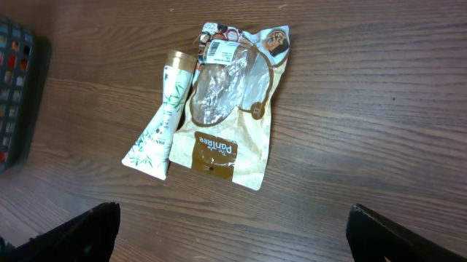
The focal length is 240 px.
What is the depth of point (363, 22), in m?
0.302
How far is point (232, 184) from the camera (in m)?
0.358
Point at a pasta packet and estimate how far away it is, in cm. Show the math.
Position in the image: (221, 137)
Opposite edges: (214, 175), (246, 32)
Size in pixels = √((246 − 214)² + (175 − 32)²) = 147 px
Real size ≈ 21.8 cm
Depth = focal length × real size ÷ size in pixels = 240 × 21.8 ÷ 147 = 35.6 cm
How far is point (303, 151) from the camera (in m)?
0.319
